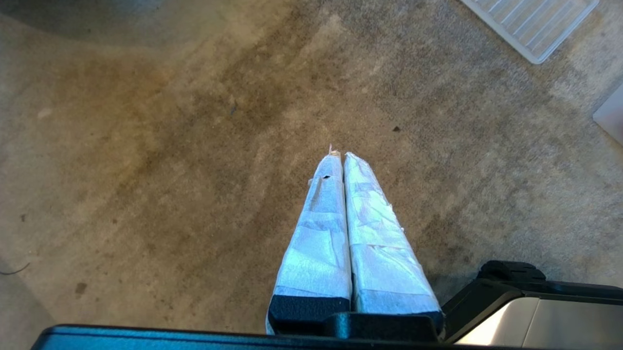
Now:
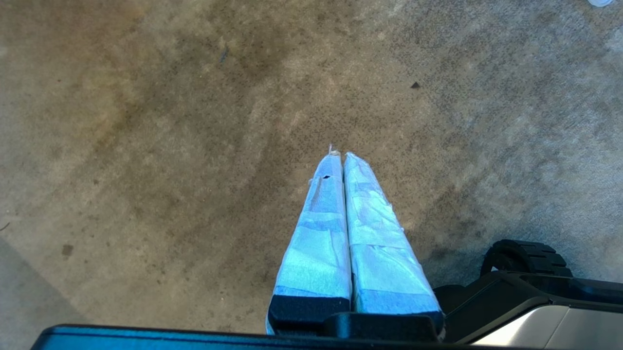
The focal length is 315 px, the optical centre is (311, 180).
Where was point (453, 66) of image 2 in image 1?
[427, 112]
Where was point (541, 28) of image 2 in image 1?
[494, 81]
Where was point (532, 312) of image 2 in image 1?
[507, 305]
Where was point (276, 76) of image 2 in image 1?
[278, 125]
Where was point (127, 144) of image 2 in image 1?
[146, 186]
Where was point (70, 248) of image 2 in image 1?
[84, 286]
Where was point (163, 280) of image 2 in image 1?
[171, 316]
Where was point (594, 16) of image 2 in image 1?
[535, 71]
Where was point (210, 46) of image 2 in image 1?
[222, 102]
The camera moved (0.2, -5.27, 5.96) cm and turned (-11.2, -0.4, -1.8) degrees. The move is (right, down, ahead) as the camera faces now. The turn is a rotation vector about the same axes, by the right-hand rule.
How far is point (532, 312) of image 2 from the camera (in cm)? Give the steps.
Match in image 1: (507, 305)
Lens distortion: small
With the camera's turn undone = (507, 305) rotated by (11.2, 0.4, 1.8) degrees = (496, 244)
Parallax in y = 244 - 312 = -68 px
Pixels from centre = 244 - 180 = 64 px
Depth = (focal length * move down - pixels from centre * move ahead) / parallax = (315 * (-5.27) - 64 * 5.96) / (-68) = (-1660.05 - 381.44) / (-68) = -2041.49 / (-68) = 30.0 cm
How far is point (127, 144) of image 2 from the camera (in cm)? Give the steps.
Match in image 1: (146, 186)
Lens distortion: small
With the camera's turn undone = (146, 186) rotated by (11.2, 0.4, 1.8) degrees = (147, 119)
Parallax in y = 119 - 144 = -25 px
Pixels from centre = 119 - 180 = -61 px
Depth = (focal length * move down - pixels from centre * move ahead) / parallax = (315 * (-5.27) - (-61) * 5.96) / (-25) = (-1660.05 - (-363.56)) / (-25) = -1296.49 / (-25) = 51.9 cm
